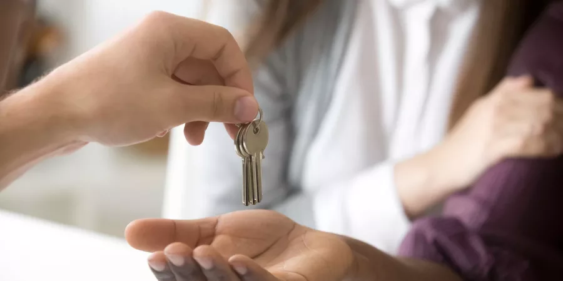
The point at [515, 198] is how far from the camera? It's roughly 70.3 cm from the lens.
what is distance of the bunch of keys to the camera It's 52.3 cm away.
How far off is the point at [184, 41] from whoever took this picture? About 51.7 cm.
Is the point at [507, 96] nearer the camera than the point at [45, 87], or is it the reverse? The point at [45, 87] is closest.
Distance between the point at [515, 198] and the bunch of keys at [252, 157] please Around 29.5 cm, point to point.
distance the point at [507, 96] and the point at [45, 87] My estimate is 43.7 cm.
